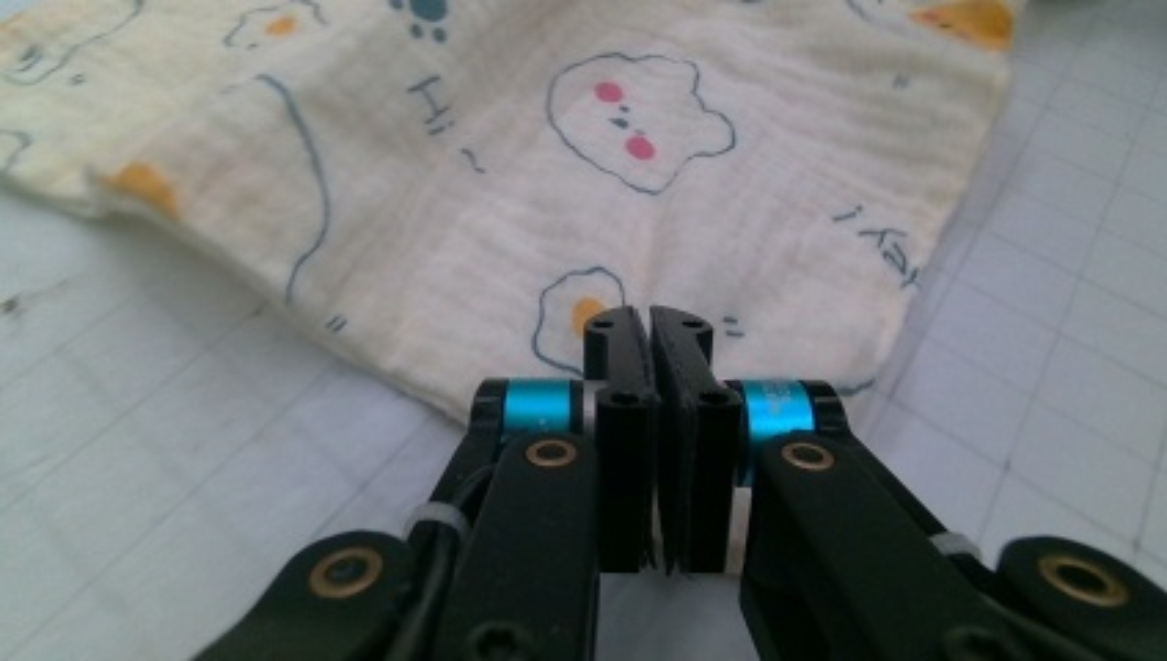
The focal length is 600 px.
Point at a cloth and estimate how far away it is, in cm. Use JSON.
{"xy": [483, 180], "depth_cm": 15.1}
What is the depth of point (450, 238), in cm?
14.2
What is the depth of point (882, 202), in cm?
15.0
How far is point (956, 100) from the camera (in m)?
0.166
